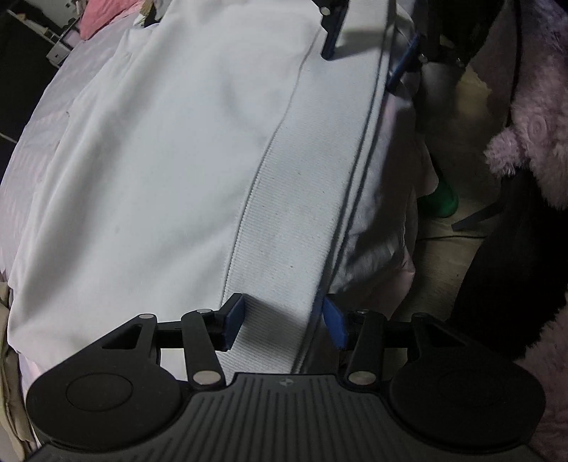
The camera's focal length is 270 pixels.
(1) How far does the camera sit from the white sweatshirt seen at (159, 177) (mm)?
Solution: 205 millimetres
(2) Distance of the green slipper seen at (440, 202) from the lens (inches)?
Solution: 17.9 inches
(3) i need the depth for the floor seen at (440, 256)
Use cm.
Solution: 45.6 centimetres
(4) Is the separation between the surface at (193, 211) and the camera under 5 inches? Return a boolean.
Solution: False
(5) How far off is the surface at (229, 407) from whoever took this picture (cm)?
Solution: 5.0 centimetres
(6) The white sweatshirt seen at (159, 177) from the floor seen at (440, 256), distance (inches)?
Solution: 19.5 inches
